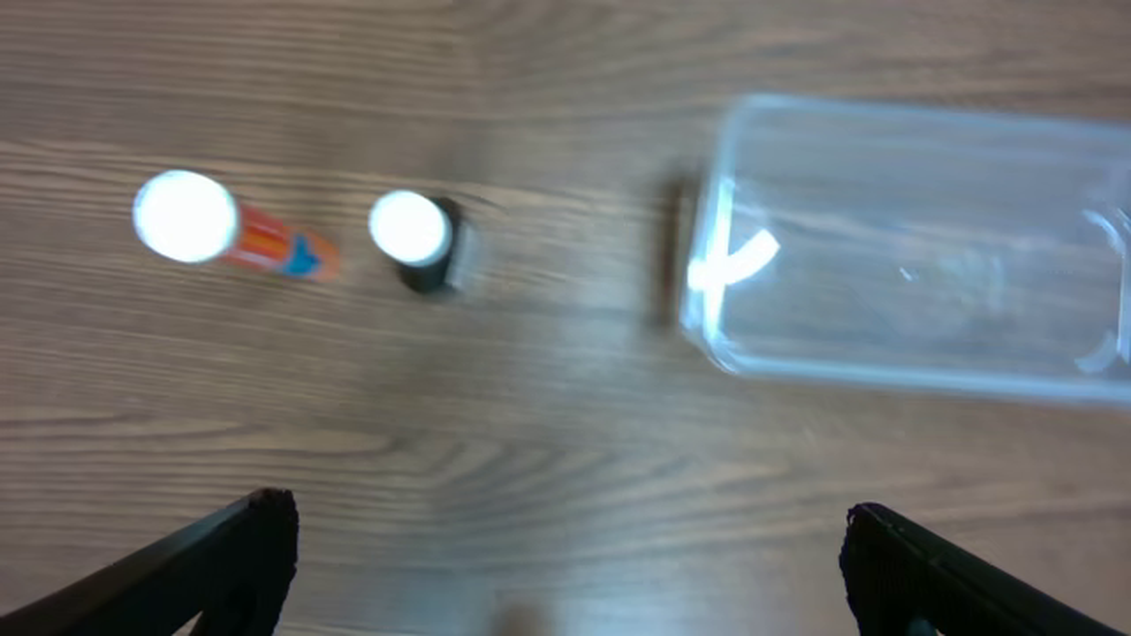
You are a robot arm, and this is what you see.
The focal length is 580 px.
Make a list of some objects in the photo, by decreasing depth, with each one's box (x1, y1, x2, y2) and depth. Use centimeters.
1. clear plastic container: [680, 95, 1131, 403], 36.8 cm
2. black bottle with white cap: [369, 189, 465, 293], 24.7 cm
3. orange bottle with white cap: [133, 170, 339, 281], 21.8 cm

